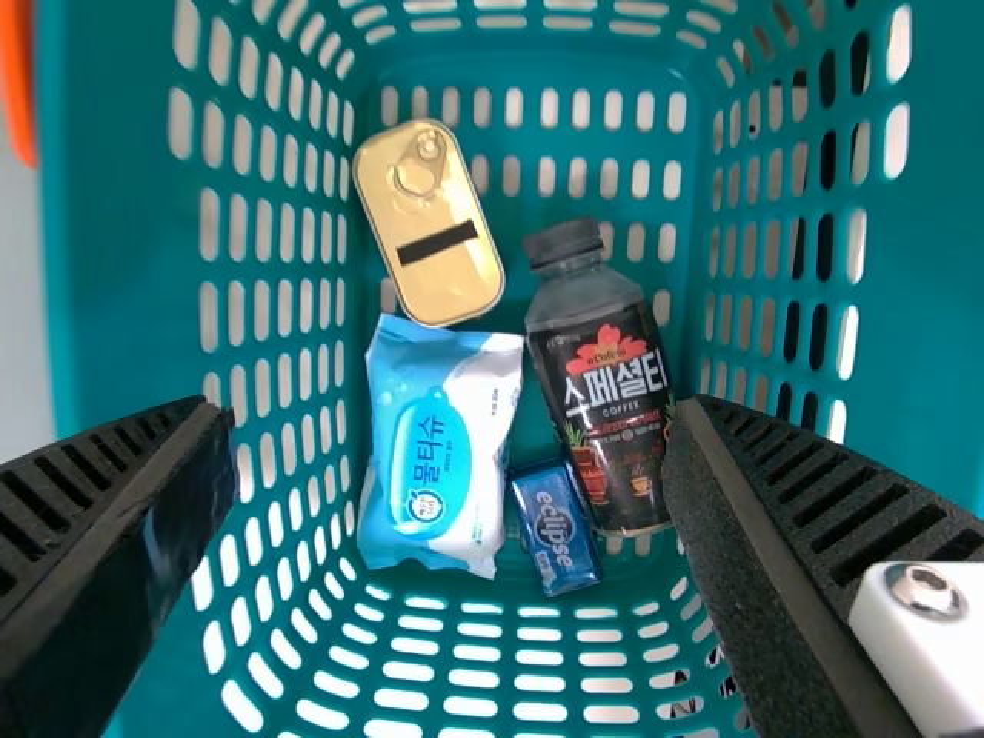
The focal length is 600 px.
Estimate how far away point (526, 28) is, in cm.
31.2
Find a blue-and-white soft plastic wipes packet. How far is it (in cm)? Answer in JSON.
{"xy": [437, 446], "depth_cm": 31.9}
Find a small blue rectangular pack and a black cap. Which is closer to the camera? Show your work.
Small blue rectangular pack: pixel (554, 531), depth ~ 35.3 cm
Black cap: pixel (565, 243), depth ~ 29.8 cm
Compare the depths: 29.8 < 35.3
Closer: black cap
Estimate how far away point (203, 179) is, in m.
0.212
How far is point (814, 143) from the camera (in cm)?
23.2
